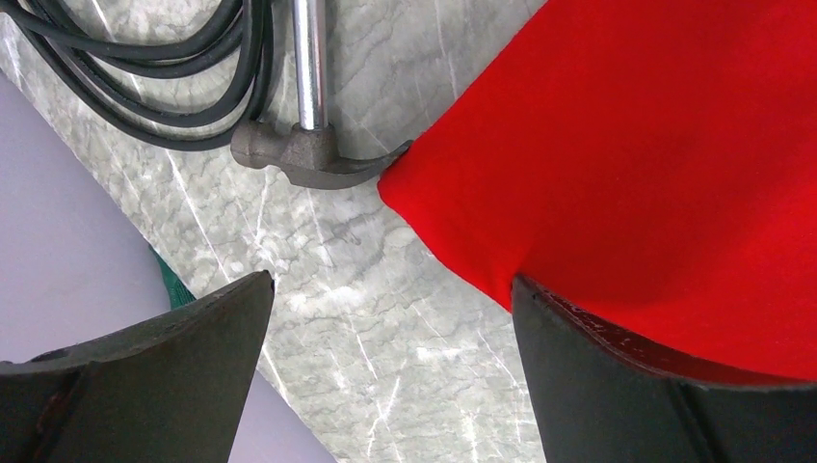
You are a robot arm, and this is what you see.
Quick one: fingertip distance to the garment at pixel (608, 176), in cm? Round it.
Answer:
8cm
